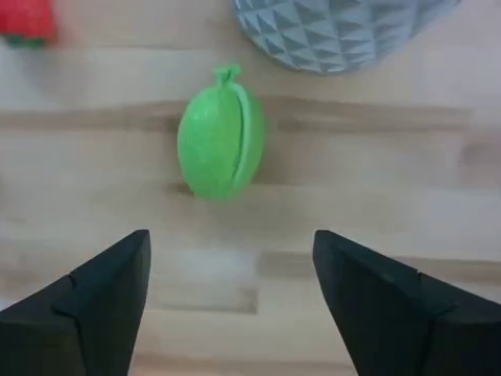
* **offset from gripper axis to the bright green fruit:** Left 4mm, up 12mm.
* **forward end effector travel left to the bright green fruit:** 85mm.
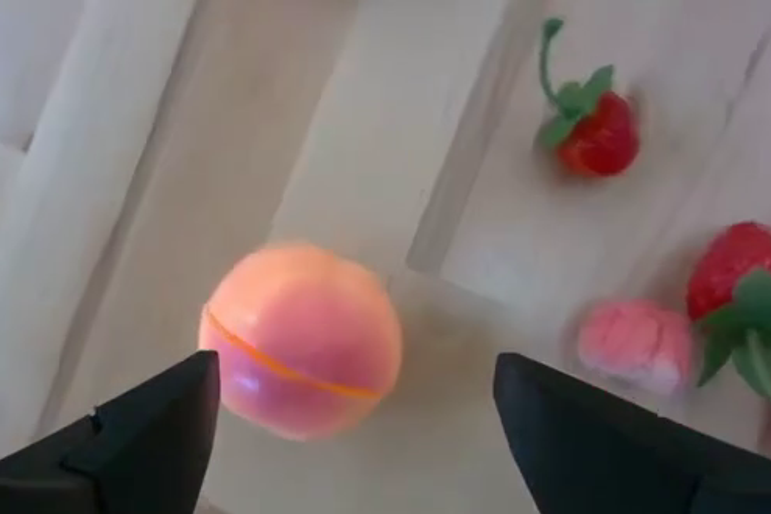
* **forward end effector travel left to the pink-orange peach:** 21mm.
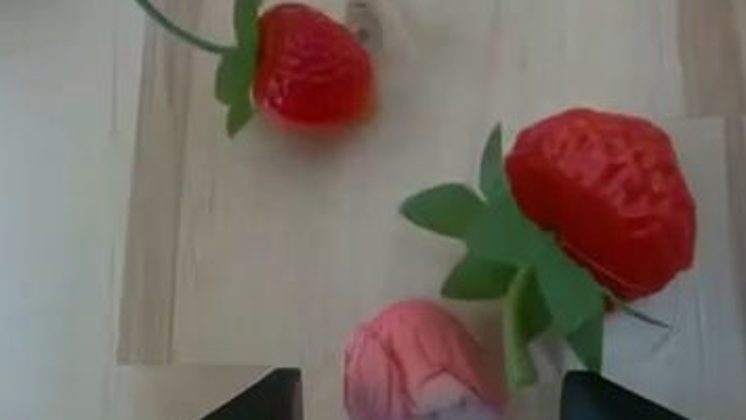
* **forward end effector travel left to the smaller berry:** 32mm.
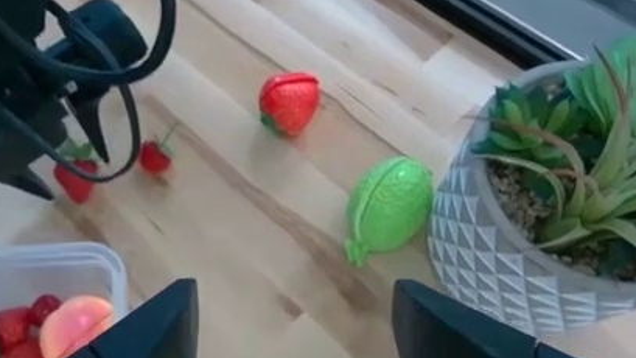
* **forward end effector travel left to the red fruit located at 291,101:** 293mm.
